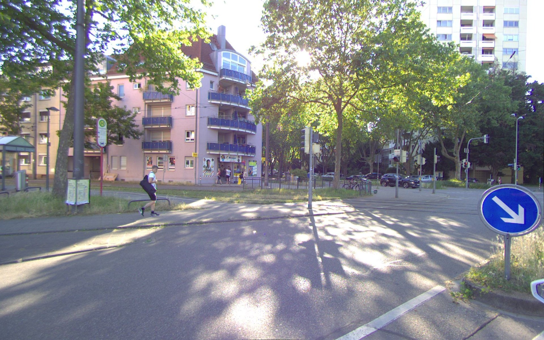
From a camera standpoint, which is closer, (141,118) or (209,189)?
(209,189)

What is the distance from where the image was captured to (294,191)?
19639 millimetres

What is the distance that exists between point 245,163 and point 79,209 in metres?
25.4

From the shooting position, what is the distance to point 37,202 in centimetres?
1015

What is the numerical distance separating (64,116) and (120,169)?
76.1 ft

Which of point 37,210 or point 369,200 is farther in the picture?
point 369,200

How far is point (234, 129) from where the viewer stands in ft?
111

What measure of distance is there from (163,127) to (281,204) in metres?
24.2

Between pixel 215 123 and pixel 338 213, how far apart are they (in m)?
23.6

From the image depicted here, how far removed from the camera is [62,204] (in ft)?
34.5

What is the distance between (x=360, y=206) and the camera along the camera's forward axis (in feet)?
41.3

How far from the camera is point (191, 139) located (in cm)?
3059

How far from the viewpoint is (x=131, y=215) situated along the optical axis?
9.37 metres

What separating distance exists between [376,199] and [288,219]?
8.73 metres

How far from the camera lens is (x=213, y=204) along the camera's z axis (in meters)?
12.5

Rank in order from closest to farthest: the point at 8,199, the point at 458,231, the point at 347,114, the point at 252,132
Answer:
the point at 458,231 → the point at 8,199 → the point at 347,114 → the point at 252,132

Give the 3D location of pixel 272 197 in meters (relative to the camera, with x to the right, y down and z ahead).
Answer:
(-0.10, 1.35, 15.13)

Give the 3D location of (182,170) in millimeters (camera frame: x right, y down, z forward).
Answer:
(-10168, -204, 30874)

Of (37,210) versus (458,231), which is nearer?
(458,231)

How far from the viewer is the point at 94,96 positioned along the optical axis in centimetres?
3041

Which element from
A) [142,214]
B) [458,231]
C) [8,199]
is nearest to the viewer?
[458,231]

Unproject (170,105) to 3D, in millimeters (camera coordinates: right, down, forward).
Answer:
(-11612, -7194, 31279)

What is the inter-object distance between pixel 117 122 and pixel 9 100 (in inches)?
574
